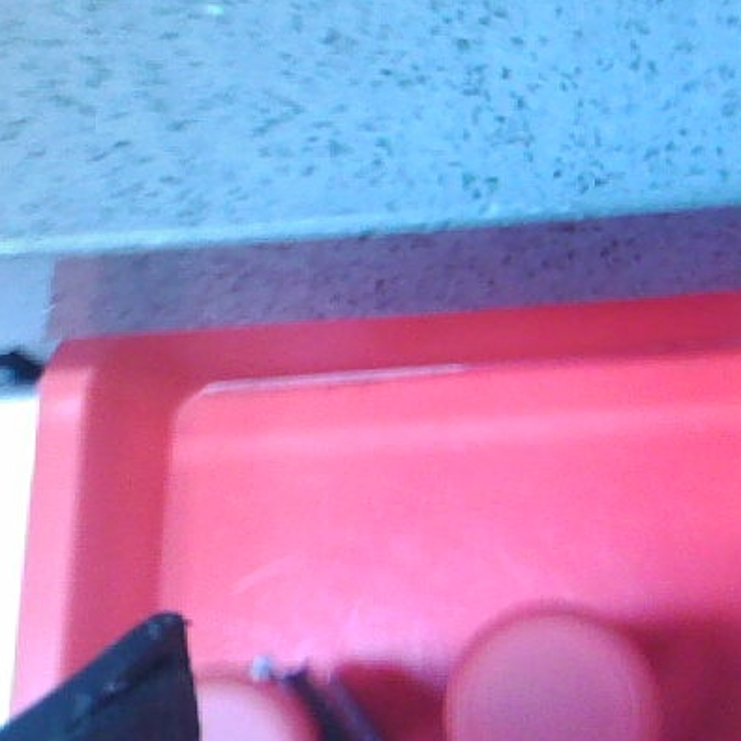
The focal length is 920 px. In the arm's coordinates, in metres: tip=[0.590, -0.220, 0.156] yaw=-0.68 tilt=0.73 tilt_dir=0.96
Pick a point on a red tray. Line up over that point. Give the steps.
Red tray: at (340, 492)
Where the gripper would land: (528, 707)
Error right in the picture ≈ -0.054 m
Error up in the picture ≈ 0.063 m
Picture right, in the arm's axes = (cos(yaw), sin(yaw)) = (cos(-0.68), sin(-0.68)) = (0.778, -0.629)
Picture up, in the arm's axes = (-sin(yaw), cos(yaw)) = (0.629, 0.778)
Move = error right × picture right + error up × picture up = -0.054 × (0.778, -0.629) + 0.063 × (0.629, 0.778) = (-0.002, 0.083) m
Goal = tip + move = (0.590, -0.220) + (-0.002, 0.083) = (0.588, -0.137) m
Distance to move = √((-0.002)² + 0.083²) = 0.083 m
Already lined up (within 0.02 m)? 0.083 ≥ 0.02, so no
